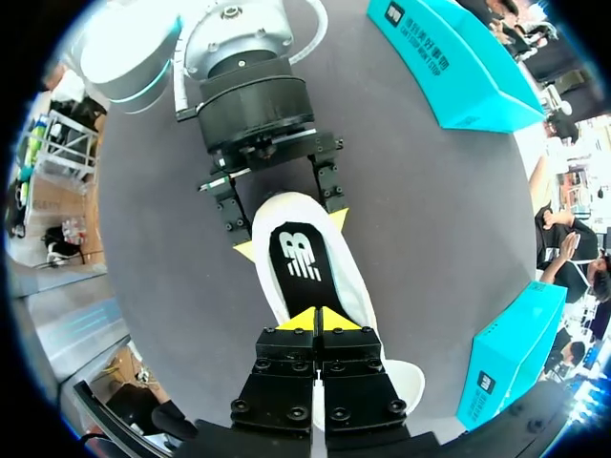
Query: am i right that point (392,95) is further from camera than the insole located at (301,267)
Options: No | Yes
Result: Yes
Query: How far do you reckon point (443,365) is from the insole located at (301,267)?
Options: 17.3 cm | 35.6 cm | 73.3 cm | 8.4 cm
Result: 35.6 cm
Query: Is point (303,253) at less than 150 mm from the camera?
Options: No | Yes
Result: No
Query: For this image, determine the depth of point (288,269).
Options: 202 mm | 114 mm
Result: 202 mm
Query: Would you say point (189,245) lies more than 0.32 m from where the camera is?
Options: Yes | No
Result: No
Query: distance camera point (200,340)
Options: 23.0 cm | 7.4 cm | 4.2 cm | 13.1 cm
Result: 23.0 cm
